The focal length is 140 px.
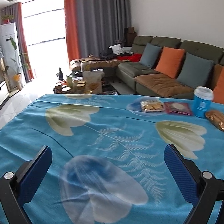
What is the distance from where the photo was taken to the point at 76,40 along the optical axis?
3151 mm

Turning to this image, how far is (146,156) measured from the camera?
24.7cm

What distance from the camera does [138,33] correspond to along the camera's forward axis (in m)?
3.059

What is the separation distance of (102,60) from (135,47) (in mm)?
806

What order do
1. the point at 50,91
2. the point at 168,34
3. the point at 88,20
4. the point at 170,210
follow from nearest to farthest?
1. the point at 170,210
2. the point at 168,34
3. the point at 50,91
4. the point at 88,20

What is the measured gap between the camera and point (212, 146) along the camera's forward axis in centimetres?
24.2

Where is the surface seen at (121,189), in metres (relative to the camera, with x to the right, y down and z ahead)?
(0.016, 0.120, 0.192)

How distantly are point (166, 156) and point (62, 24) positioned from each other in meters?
3.992

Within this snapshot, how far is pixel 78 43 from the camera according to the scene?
323.5 cm

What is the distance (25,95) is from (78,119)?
271.8 centimetres

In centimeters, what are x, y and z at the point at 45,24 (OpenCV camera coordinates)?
(-178.0, -233.4, 285.1)

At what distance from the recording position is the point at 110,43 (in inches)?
136.03

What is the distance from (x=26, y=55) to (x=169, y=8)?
11.363 ft

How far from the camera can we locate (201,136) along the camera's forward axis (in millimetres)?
274

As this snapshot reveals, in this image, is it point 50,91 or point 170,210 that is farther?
point 50,91

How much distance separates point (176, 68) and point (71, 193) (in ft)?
5.798

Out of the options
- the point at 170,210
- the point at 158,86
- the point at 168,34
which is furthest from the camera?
the point at 168,34

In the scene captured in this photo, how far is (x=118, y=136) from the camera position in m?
0.298

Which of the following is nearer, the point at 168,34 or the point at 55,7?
the point at 168,34

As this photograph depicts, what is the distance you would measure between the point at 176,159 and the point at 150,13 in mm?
3210

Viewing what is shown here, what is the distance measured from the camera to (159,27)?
2.238 metres

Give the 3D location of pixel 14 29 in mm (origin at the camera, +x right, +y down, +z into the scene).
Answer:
(-2330, -1971, 2255)

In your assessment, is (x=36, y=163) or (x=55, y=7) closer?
(x=36, y=163)
